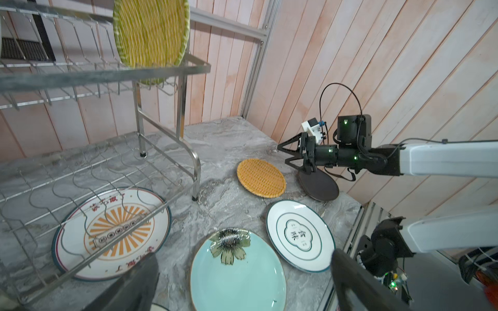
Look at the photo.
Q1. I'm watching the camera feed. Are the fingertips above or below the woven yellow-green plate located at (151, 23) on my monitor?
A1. In the image, the fingertips are below the woven yellow-green plate located at (151, 23).

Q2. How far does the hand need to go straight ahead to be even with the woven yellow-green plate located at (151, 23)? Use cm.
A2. Approx. 31.0cm.

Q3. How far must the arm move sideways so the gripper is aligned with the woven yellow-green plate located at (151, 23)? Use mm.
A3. Should be 163mm left.

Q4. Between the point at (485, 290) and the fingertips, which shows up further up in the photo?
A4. The fingertips are further up in the photo.

